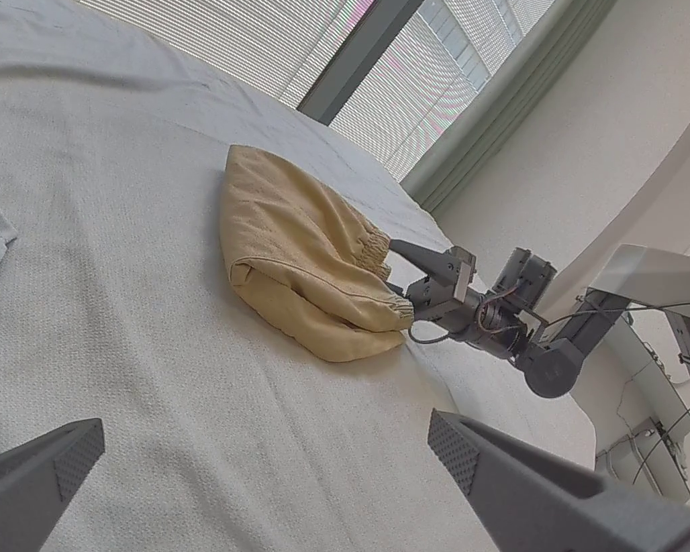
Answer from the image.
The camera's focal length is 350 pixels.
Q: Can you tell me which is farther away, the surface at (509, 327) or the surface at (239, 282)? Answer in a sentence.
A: Measured from the camera, the farther of the surface at (509, 327) and the surface at (239, 282) is the surface at (509, 327).
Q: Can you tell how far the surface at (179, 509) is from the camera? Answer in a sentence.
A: The distance from the camera to the surface at (179, 509) is 14.4 cm.
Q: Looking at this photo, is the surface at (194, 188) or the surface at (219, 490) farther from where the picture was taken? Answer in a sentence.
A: Of the surface at (194, 188) and the surface at (219, 490), the one sitting further away is the surface at (194, 188).
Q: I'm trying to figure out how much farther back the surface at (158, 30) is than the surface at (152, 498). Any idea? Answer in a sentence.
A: Seen from the camera, the surface at (158, 30) lies further off than the surface at (152, 498) by about 69.8 cm.
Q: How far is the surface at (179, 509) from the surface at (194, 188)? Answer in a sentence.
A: The distance of the surface at (179, 509) from the surface at (194, 188) is about 30.6 cm.
